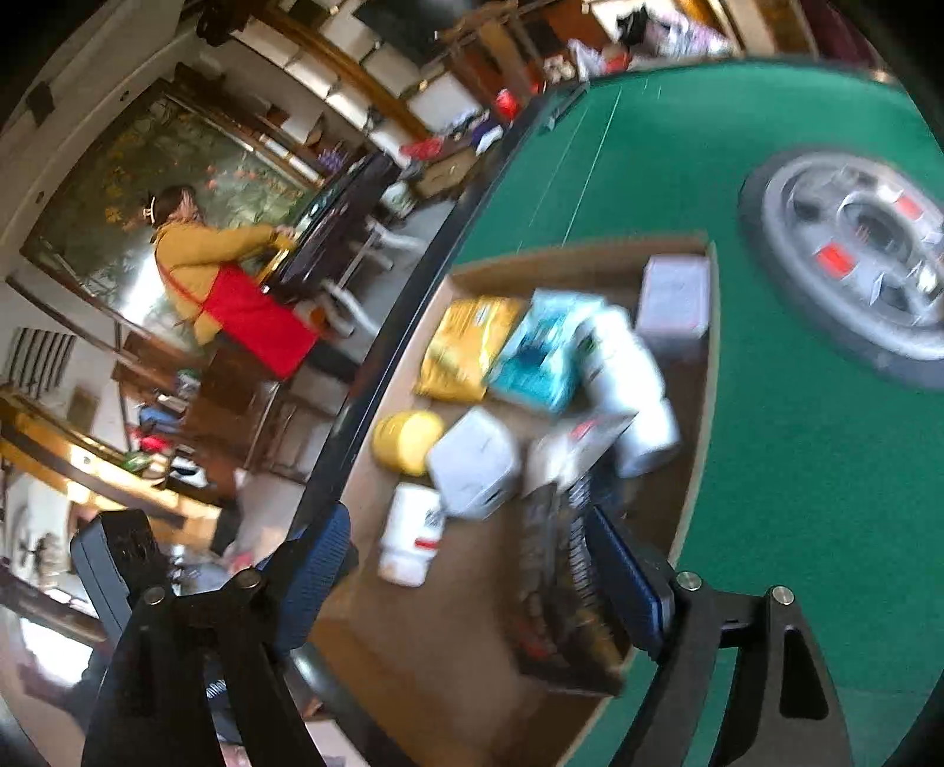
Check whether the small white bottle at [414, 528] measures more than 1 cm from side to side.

yes

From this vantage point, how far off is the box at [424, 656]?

18.0 cm

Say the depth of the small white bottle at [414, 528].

19.1 cm

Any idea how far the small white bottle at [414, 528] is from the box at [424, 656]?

8.3 cm

